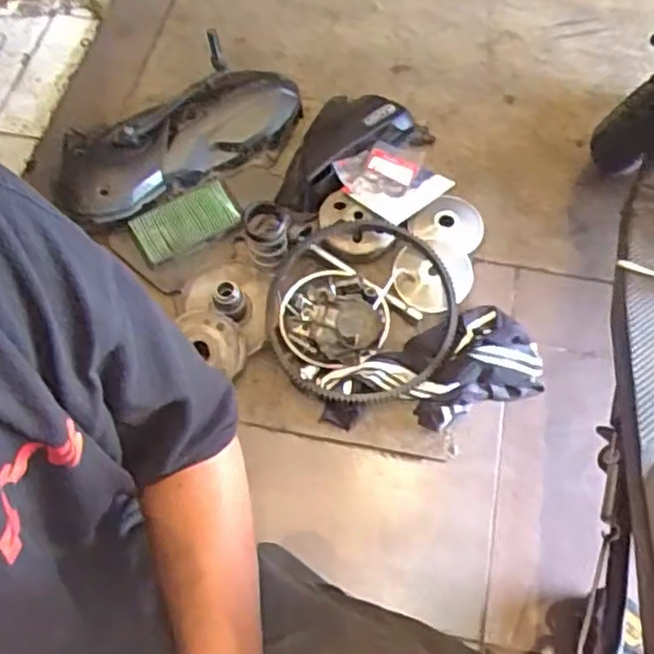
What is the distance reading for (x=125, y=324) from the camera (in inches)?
12.96

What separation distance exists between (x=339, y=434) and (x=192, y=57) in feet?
2.804

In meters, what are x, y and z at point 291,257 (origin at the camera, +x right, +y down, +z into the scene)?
(-0.054, -0.106, 1.053)

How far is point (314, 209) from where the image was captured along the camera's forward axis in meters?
1.110

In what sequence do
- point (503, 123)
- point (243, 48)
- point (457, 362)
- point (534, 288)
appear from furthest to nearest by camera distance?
point (243, 48), point (503, 123), point (534, 288), point (457, 362)

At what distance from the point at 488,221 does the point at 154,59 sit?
78.0 cm

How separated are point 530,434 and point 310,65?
2.840 ft

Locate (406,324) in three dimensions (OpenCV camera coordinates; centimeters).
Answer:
(11.7, -0.3, 102.5)

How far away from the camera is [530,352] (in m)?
0.995

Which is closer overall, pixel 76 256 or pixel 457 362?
pixel 76 256

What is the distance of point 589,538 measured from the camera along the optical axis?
2.953ft

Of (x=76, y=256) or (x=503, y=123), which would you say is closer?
(x=76, y=256)

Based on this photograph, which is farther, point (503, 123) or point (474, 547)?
point (503, 123)

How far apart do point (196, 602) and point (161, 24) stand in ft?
4.375

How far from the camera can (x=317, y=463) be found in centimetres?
94.3

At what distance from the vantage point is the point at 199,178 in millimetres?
1156

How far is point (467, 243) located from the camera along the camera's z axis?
3.596 feet

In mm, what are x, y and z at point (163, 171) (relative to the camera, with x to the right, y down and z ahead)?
(-268, -255, 1137)

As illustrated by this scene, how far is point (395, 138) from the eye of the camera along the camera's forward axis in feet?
3.872

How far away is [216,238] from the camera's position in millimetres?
1106

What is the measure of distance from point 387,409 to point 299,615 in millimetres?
500

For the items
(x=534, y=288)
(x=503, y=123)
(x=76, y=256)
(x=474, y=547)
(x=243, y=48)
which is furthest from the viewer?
(x=243, y=48)

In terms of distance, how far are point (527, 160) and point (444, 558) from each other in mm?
701
